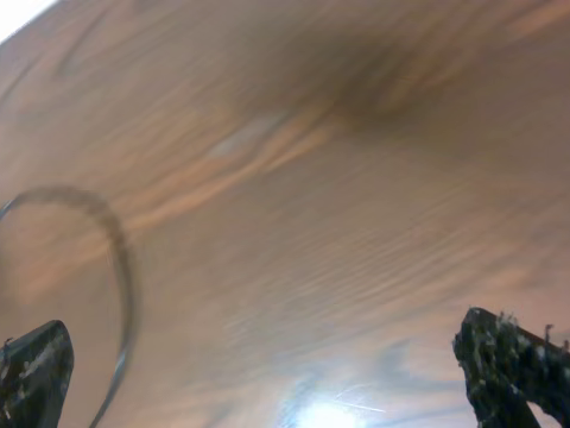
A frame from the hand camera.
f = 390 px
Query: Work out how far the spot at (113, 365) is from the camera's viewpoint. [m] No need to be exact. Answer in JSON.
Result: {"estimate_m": 0.37}
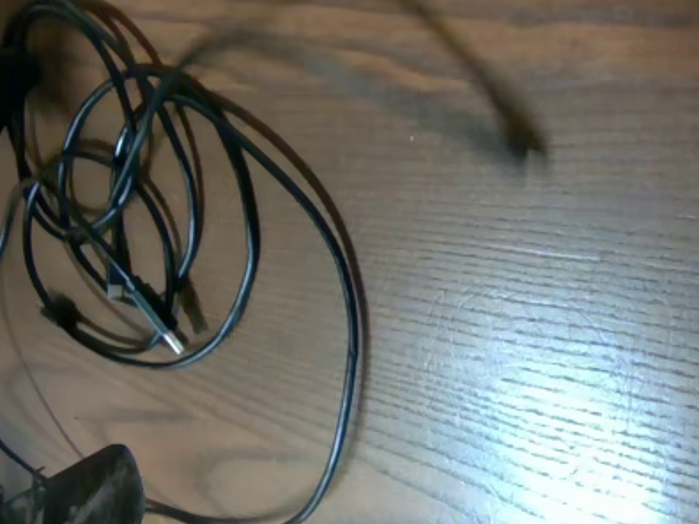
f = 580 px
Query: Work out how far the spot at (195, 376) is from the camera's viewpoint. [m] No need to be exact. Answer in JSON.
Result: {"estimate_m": 0.33}
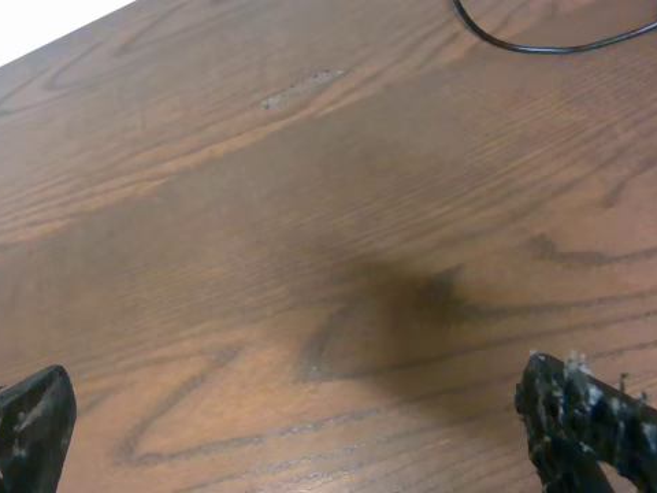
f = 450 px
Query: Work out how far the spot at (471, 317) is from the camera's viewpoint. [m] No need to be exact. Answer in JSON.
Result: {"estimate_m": 0.29}
